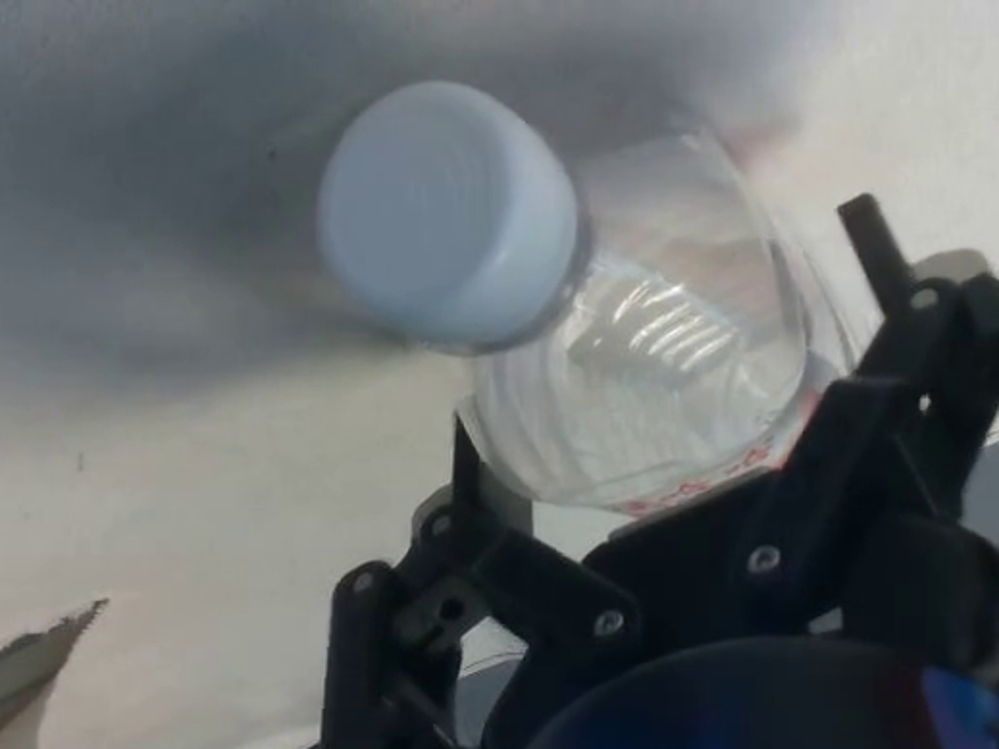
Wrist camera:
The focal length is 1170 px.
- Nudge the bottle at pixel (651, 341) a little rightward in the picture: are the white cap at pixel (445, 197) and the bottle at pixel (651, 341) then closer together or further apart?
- further apart
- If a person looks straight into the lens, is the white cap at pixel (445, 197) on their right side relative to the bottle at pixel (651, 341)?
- yes
